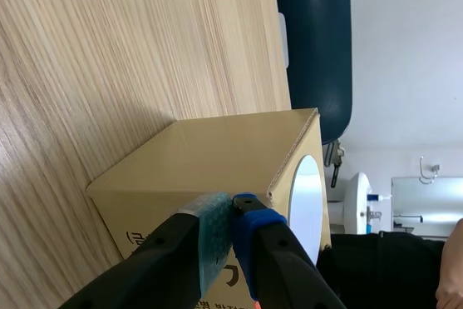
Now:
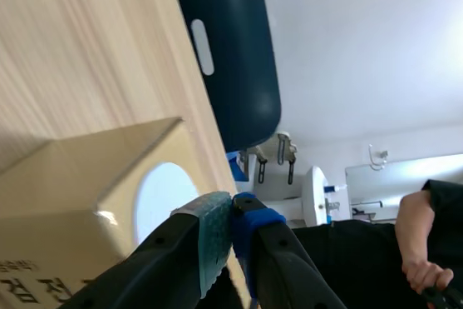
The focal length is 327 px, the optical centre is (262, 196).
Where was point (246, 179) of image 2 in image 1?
hidden
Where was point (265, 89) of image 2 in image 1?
[339, 90]
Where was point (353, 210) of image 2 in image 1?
[393, 222]
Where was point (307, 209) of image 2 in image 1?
[348, 215]
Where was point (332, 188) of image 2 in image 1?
[375, 197]
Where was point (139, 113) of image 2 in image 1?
[239, 104]
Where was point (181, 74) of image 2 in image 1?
[272, 67]
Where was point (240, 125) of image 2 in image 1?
hidden
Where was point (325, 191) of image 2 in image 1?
[368, 199]
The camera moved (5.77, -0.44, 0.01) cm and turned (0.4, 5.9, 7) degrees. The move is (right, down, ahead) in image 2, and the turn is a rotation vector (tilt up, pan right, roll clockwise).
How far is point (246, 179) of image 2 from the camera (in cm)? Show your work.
Same point in image 1: hidden, so can't triangulate
Depth by eye ≈ 248.1 cm
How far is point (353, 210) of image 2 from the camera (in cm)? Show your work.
Same point in image 1: (393, 222)
Lens distortion: small
Without the rotation = (393, 222) rotated by (-0.4, -5.9, -7) degrees = (358, 210)
Shift in x = 358 - 353 = 5 px, too small to triangulate
Depth by eye ≈ 280.6 cm
